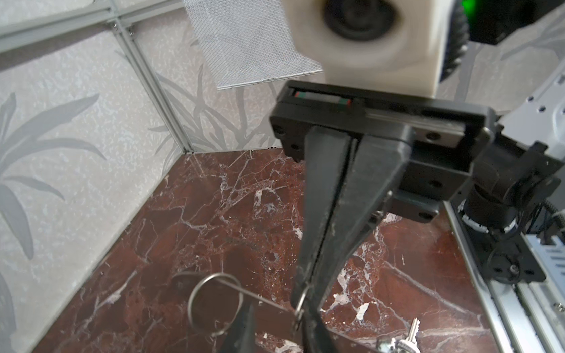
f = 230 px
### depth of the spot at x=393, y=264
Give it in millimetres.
Maybe 363 millimetres.

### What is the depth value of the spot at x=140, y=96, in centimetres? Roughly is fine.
The camera is 66 centimetres from the spot at x=140, y=96.

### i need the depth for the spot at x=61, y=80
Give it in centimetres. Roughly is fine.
That's 48 centimetres.

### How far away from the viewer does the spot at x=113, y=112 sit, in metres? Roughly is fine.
Maybe 0.59 metres.

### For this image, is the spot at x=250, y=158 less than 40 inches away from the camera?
Yes

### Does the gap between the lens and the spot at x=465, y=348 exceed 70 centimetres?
No

